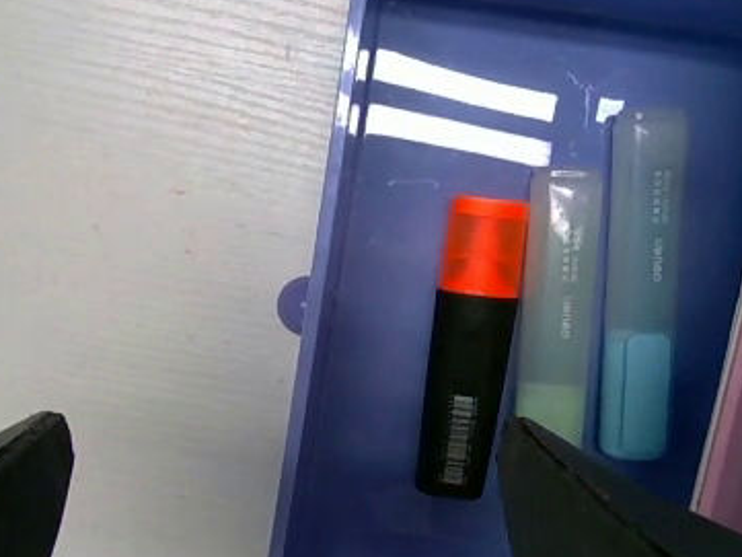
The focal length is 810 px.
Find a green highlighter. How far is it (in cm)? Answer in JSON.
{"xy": [555, 321], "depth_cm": 27.3}
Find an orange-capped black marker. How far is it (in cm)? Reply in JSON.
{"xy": [465, 352], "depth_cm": 27.2}
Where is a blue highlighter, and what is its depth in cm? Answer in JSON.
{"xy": [640, 290], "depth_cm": 27.1}
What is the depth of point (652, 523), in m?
0.093
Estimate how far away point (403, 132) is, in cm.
27.9
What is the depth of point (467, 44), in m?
0.273
